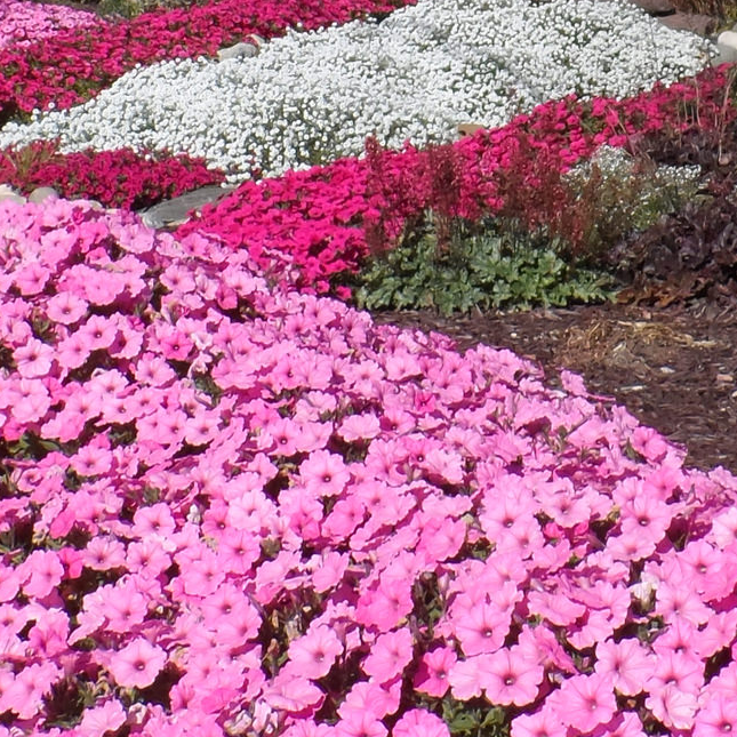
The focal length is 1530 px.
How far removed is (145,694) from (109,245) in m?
1.63

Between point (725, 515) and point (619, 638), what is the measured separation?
0.81ft

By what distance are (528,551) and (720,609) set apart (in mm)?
307

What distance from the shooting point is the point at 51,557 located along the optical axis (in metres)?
2.64

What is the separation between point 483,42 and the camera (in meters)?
11.3

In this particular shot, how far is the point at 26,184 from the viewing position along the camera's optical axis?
8.84 m

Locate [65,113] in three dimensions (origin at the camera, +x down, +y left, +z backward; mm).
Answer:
(-1780, 2118, -10659)

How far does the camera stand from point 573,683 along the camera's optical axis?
2125 millimetres

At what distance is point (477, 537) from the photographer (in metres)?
2.54

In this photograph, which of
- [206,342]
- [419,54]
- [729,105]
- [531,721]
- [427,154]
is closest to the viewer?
[531,721]

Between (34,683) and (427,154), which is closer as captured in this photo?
(34,683)

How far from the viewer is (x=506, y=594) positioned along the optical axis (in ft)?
7.35

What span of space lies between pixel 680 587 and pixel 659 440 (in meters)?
0.80

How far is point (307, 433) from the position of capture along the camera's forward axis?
2841mm

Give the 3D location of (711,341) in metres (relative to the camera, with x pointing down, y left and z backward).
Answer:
(-0.10, -1.21, -5.43)

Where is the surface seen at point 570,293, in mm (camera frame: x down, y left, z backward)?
(-290, -778, -5918)

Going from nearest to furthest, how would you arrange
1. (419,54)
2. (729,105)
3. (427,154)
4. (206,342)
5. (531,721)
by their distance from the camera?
(531,721), (206,342), (427,154), (729,105), (419,54)

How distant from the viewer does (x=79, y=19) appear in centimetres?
1715

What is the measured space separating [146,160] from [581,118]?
250 cm

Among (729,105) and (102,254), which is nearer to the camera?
(102,254)

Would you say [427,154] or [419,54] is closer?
[427,154]

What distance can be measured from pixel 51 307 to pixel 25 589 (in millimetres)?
890

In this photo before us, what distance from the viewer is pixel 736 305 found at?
5.75 metres
